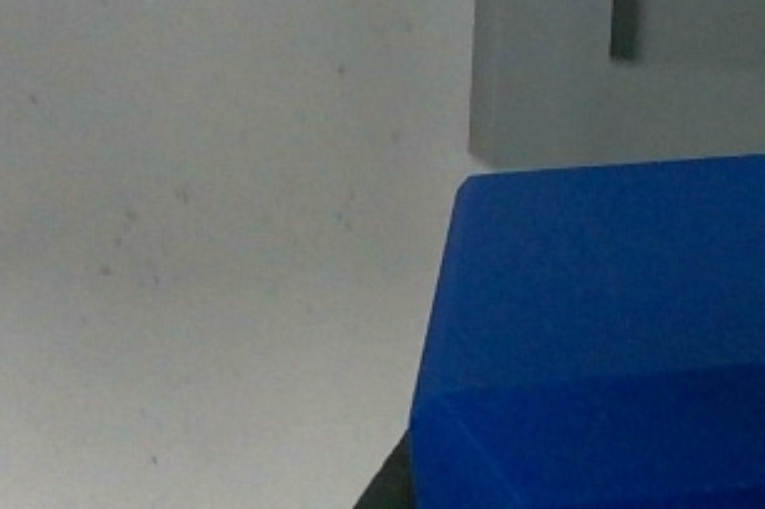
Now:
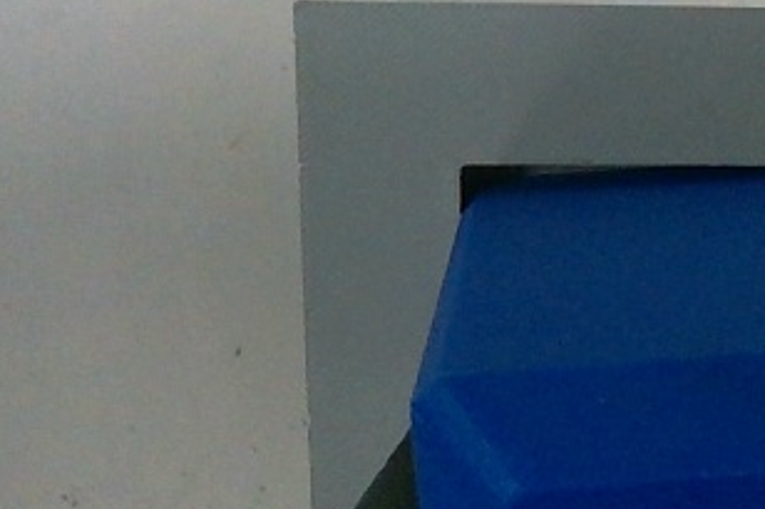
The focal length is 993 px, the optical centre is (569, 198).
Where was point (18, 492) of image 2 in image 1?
[140, 186]
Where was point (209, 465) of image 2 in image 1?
[311, 171]
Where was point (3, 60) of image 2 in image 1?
out of view
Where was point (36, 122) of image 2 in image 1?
out of view
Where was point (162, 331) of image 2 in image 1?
[280, 48]
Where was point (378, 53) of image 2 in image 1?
out of view
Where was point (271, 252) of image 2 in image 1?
out of view
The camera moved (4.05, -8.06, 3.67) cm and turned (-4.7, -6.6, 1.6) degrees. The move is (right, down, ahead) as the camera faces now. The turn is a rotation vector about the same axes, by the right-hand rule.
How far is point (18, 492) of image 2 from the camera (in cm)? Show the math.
In image 1: (140, 186)
Lens distortion: small
Without the rotation = (140, 186) rotated by (4.7, 6.6, -1.6) degrees = (267, 116)
Shift in y = 116 - 492 = -376 px
Pixels from centre = 116 - 198 = -82 px
Depth = (focal length * move down - pixels from centre * move ahead) / shift = (993 * (-8.06) - (-82) * 3.67) / (-376) = (-8003.58 - (-300.94)) / (-376) = -7702.64 / (-376) = 20.5 cm
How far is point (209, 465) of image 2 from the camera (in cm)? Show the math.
In image 1: (311, 171)
Lens distortion: small
Without the rotation = (311, 171) rotated by (4.7, 6.6, -1.6) degrees = (427, 96)
Shift in y = 96 - 465 = -369 px
Pixels from centre = 96 - 198 = -102 px
Depth = (focal length * move down - pixels from centre * move ahead) / shift = (993 * (-8.06) - (-102) * 3.67) / (-369) = (-8003.58 - (-374.34)) / (-369) = -7629.24 / (-369) = 20.7 cm
